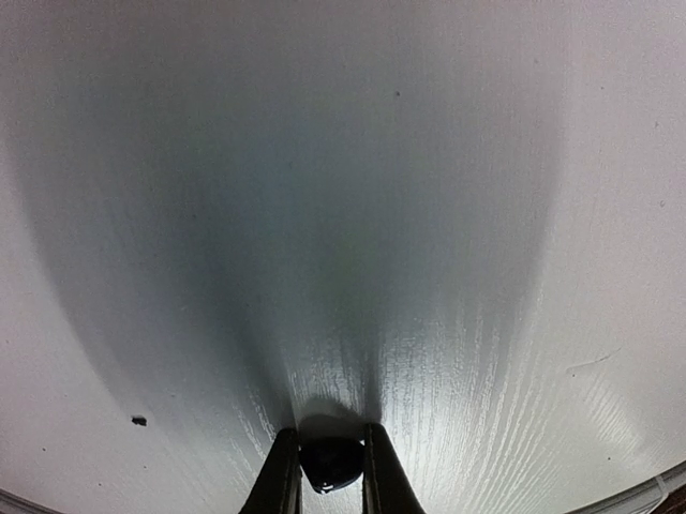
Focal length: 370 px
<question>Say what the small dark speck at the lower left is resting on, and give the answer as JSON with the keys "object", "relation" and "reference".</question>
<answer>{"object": "small dark speck", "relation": "on", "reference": "pale streaked surface"}</answer>
<question>How far are the spot at pixel (614, 208) and the table at (451, 214) from each other?</question>
<answer>38 millimeters.</answer>
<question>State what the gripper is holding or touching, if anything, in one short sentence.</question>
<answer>A glossy black object with a rounded edge sits between the gripper's two fingertips.</answer>
<question>Going by depth from the camera, is the spot at pixel (329, 485) the nearer one relative to the table at (451, 214)?</question>
<answer>Nope.</answer>
<question>Give the 3D distance separating the spot at pixel (328, 155) and the spot at pixel (329, 485).</question>
<answer>90 millimeters.</answer>
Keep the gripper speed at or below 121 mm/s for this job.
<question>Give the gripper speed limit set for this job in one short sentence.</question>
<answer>The gripper speed limit is 121 mm/s.</answer>
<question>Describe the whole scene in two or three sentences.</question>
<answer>A pale, slightly glossy surface with fine streaks fills most of the view, with a few dark specks scattered over it. Two dark gripper fingers reach in from the bottom, with a shiny black object between them. A broad soft shadow spreads up the surface from the fingers.</answer>
